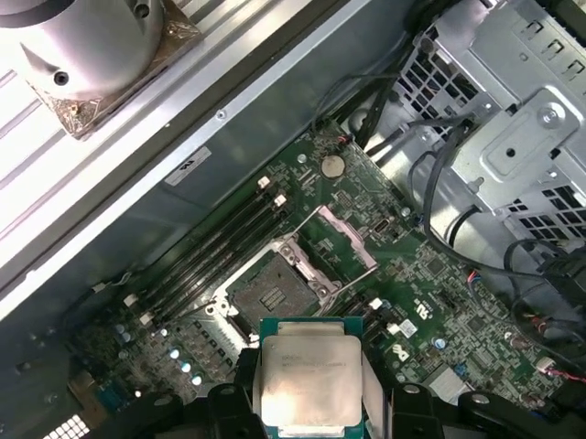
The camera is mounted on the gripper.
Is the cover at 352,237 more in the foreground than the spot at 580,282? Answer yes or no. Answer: no
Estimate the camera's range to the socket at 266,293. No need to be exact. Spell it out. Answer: three hundred eight millimetres
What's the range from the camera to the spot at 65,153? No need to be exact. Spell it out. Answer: three hundred fifty millimetres
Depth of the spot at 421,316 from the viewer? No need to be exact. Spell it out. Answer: three hundred seven millimetres
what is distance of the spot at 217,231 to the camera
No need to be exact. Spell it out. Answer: three hundred fourteen millimetres
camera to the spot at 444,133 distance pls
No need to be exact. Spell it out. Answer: three hundred thirteen millimetres
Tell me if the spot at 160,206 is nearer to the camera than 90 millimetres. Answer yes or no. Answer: no
